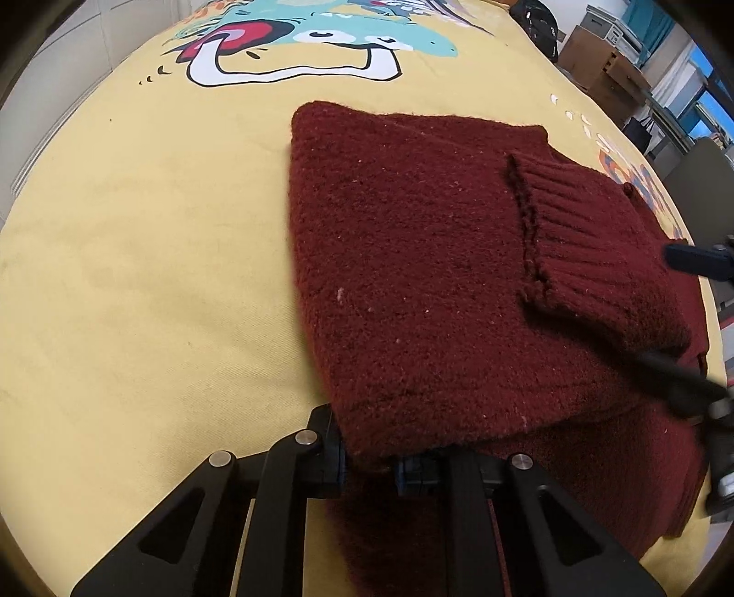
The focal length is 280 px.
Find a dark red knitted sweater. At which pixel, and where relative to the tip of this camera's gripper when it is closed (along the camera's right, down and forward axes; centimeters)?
(413,276), offset (1.7, -4.8, -2.0)

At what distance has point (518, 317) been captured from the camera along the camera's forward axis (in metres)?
0.11

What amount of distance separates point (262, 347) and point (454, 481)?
93 mm

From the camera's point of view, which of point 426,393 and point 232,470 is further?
point 426,393

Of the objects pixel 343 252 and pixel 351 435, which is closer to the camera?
pixel 351 435

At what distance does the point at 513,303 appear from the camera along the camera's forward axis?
11.3 cm

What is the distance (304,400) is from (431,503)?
0.227 ft

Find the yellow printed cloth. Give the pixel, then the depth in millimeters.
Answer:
(138, 276), 116 millimeters

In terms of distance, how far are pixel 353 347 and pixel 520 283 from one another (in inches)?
3.21

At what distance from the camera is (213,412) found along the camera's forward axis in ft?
0.34

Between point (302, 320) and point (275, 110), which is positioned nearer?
point (302, 320)

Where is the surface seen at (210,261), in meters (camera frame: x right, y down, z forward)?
(-0.080, -0.025, 0.125)

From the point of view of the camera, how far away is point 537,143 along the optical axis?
0.18 metres

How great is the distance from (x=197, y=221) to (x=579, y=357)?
20.9 centimetres

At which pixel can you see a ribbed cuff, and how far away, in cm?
(592, 248), 13.2 cm

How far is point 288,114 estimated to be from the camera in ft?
0.56

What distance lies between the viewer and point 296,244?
0.12m

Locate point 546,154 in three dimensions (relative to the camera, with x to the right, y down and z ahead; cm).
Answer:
(15.0, -13.3, 17.8)

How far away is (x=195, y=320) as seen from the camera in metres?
0.12

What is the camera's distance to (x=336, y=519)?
9.4cm
